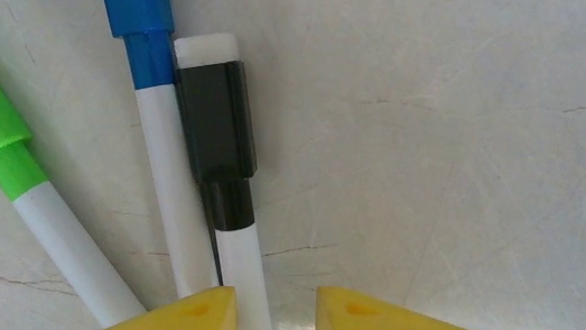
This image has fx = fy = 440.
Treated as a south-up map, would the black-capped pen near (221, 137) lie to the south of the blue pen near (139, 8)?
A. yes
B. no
B

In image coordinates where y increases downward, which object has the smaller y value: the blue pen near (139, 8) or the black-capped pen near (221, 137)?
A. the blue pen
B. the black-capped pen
A

